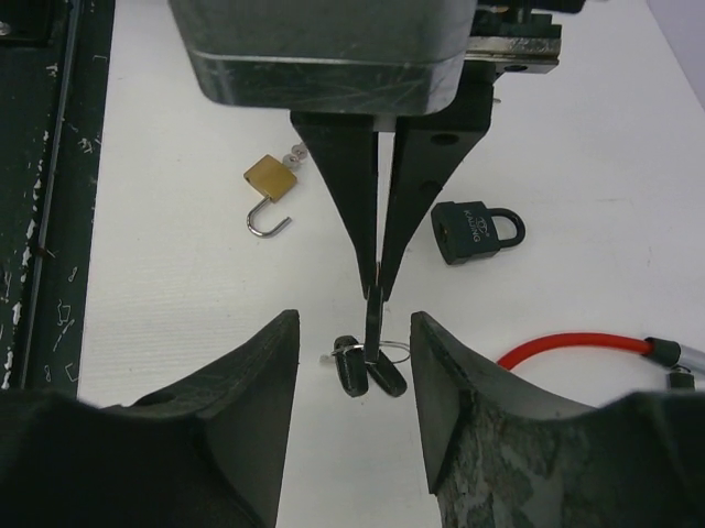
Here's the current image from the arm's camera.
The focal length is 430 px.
> What depth does the camera see the point at (310,387) at?
Approximately 13.1 inches.
> Which of the point at (225,134) or the point at (334,454) is the shorter distance from the camera?
The point at (334,454).
> what depth is the point at (159,381) at
Approximately 12.4 inches.
> what is distance of the point at (249,334) to the camera
Approximately 13.3 inches.
